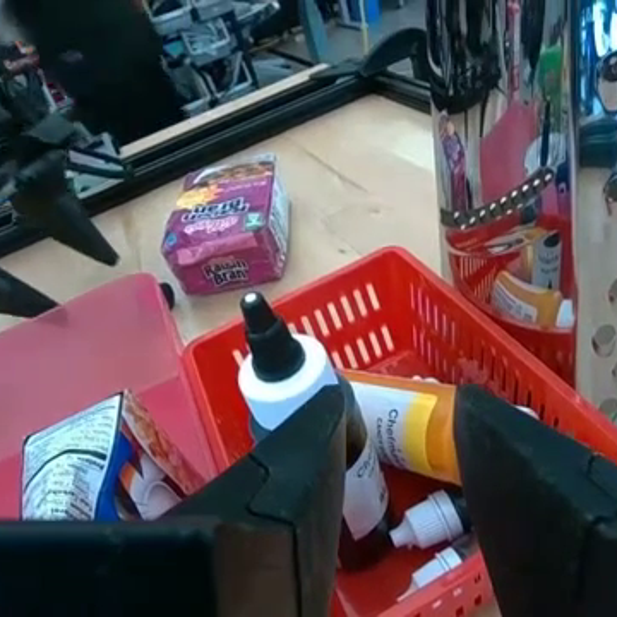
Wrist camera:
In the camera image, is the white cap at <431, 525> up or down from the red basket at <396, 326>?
Down.
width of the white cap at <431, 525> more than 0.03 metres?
Nope.
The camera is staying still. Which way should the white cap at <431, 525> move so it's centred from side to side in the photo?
Left.
